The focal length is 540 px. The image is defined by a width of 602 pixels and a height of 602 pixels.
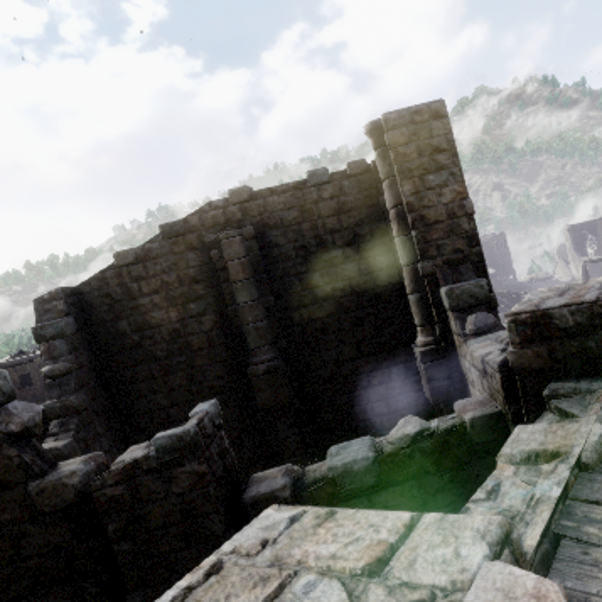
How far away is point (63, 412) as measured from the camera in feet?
48.5

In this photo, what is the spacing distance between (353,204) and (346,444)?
31.8ft

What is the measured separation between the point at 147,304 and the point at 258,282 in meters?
3.29

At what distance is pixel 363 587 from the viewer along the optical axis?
1864 mm

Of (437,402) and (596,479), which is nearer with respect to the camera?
(596,479)

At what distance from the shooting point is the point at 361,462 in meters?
6.76

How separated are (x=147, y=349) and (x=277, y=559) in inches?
590

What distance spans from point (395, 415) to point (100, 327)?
353 inches

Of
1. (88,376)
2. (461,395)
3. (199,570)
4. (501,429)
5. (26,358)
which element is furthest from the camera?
(26,358)

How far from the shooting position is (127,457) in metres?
7.41

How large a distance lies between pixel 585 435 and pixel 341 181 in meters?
12.8

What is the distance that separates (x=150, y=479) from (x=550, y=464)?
15.4 feet

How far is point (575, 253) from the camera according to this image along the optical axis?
57309 mm

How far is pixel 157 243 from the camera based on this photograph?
16325 mm

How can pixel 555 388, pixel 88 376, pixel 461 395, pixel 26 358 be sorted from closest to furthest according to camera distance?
pixel 555 388
pixel 461 395
pixel 88 376
pixel 26 358

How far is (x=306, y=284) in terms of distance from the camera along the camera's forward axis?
16.1 meters

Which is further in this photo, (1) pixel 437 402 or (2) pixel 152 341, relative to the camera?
(2) pixel 152 341

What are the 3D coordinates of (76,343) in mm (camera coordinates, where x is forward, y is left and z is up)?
(15773, 5908, -1159)

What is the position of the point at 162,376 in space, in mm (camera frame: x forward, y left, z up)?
(16666, 3925, -2241)

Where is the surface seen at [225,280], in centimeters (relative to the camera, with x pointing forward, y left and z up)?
(1598, 205, 57)

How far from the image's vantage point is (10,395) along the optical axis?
771 centimetres

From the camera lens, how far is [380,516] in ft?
7.53
